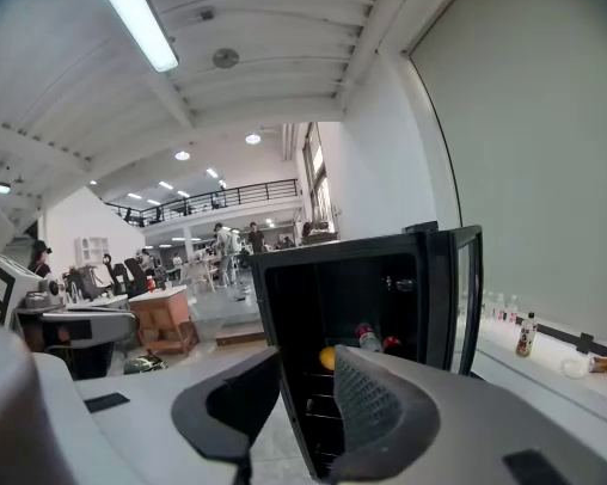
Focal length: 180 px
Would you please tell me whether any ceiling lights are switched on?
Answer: Yes, several ceiling lights are on.
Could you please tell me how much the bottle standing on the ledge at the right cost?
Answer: Can't tell from the photo.
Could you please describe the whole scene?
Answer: A two-jawed gripper is in the foreground, facing a black cabinet with its door open and a few items inside. Behind it is a large white indoor space with people, desks, chairs and an upper level with a railing. Several bottles stand on a white ledge at the right.
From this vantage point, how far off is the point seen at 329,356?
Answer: ~1.6 ft
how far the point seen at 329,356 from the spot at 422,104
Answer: ~6.4 ft
